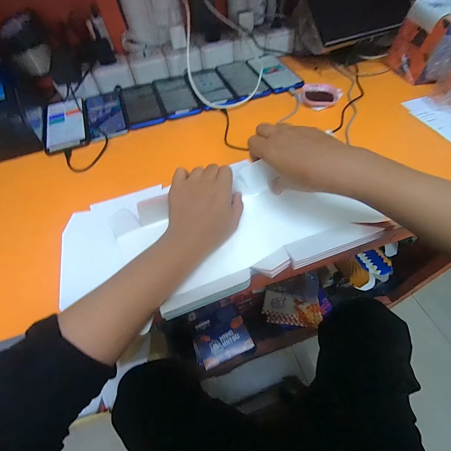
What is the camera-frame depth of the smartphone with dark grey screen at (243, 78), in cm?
55.4
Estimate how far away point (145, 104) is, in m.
0.527
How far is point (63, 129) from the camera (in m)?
0.490
